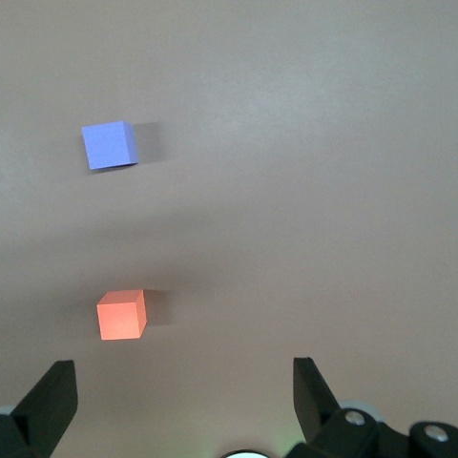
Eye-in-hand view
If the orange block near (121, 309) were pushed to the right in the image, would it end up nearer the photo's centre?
yes

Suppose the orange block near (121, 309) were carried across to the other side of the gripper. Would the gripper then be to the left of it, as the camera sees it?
yes

